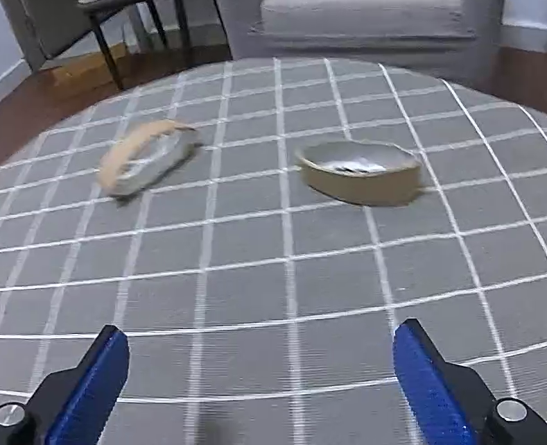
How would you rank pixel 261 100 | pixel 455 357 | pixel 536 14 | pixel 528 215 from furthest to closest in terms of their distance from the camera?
pixel 536 14, pixel 261 100, pixel 528 215, pixel 455 357

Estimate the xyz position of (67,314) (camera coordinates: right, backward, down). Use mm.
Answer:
(-103, -193, 47)

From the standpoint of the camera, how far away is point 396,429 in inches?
5.29

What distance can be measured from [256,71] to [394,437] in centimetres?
28.5

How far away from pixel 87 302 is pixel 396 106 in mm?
221

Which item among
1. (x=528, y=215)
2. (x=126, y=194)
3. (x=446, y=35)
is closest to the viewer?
(x=528, y=215)

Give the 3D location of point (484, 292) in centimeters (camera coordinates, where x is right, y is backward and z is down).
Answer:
(9.0, -16.5, 3.0)

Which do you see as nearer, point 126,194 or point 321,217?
point 321,217

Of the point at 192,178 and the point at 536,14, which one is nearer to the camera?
the point at 192,178

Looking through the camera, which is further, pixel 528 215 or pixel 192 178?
pixel 192 178

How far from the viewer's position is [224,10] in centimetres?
94.2

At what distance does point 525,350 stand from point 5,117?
2.18 m

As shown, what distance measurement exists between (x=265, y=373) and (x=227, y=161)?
5.44 inches

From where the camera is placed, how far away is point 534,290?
15.9 cm

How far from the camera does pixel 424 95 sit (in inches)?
10.66

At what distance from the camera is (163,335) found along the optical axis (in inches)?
7.01

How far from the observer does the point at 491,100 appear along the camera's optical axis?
25.4 centimetres

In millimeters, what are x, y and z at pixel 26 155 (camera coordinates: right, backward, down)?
(-207, -312, -56)

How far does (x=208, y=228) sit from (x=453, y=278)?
12.3 cm

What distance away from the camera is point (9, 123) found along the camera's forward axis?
1647 mm

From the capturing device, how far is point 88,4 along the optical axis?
46.13 inches

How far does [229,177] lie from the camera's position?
0.24 metres

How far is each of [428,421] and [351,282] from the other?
98 millimetres
